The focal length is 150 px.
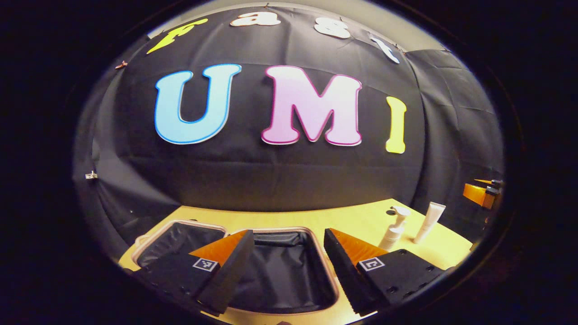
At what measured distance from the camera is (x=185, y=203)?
1.619ft

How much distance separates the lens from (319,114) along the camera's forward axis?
0.452 meters

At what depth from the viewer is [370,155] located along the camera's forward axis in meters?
0.542

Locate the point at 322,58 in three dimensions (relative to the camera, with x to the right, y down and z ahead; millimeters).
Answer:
(115, -463, 398)

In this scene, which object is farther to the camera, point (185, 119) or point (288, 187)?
point (288, 187)

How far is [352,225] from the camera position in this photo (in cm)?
49.4

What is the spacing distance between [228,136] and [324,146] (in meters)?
0.319

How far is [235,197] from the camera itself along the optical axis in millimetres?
521

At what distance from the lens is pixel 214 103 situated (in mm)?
370

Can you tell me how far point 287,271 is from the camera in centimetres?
25.5

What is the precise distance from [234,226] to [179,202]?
0.298 meters

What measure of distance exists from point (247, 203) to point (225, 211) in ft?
0.380

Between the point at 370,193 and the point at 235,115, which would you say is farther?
the point at 370,193

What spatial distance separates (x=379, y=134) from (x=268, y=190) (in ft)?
1.700

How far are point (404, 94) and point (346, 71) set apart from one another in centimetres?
41.1

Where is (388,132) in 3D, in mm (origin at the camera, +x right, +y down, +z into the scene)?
(425, -164, 532)

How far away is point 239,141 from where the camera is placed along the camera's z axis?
0.436m

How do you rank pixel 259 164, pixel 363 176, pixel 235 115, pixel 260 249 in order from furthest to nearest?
pixel 363 176 → pixel 259 164 → pixel 235 115 → pixel 260 249

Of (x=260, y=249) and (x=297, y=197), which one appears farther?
(x=297, y=197)

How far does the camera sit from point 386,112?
50.7cm

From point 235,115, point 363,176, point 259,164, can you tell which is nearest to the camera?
point 235,115

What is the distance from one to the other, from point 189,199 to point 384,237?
2.316 ft

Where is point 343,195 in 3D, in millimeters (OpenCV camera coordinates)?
(219, 144, 589)
